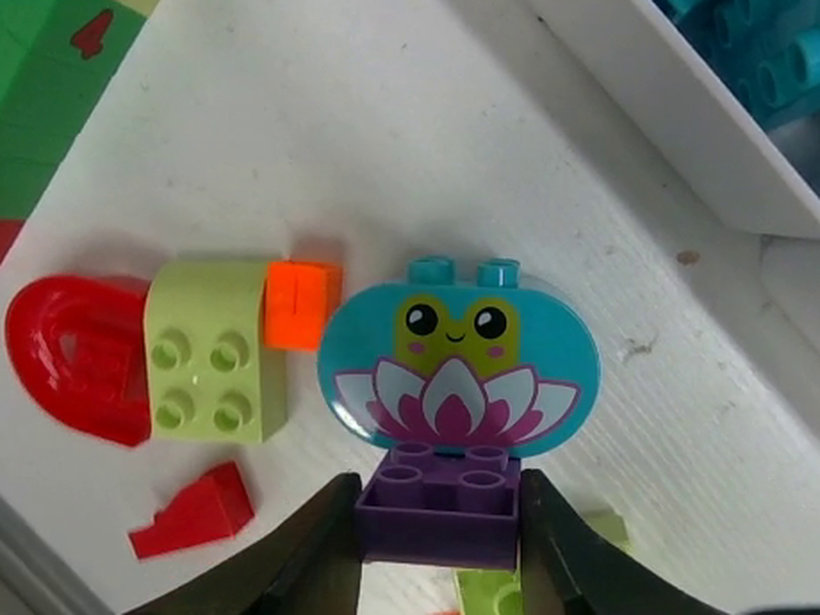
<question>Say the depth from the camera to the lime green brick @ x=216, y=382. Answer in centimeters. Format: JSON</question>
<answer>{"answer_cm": 19}</answer>
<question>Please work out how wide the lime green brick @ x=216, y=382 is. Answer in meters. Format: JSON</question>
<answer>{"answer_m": 0.03}</answer>
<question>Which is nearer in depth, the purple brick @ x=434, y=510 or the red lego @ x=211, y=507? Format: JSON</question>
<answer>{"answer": "purple brick"}</answer>
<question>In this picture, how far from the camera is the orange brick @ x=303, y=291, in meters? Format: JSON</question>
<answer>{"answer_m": 0.18}</answer>
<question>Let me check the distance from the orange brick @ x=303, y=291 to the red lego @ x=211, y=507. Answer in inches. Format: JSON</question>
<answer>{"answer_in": 3}</answer>
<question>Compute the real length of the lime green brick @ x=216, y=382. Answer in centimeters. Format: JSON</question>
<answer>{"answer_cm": 5}</answer>
